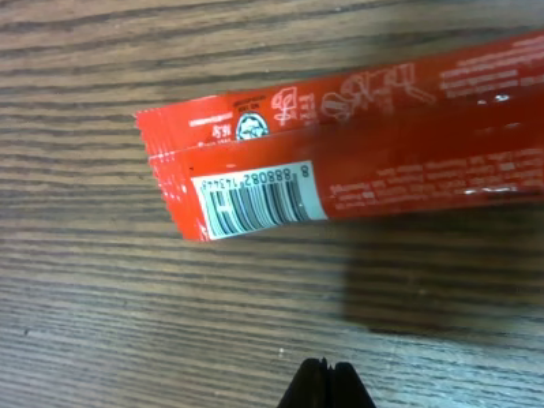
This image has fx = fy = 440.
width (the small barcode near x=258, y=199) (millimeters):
14
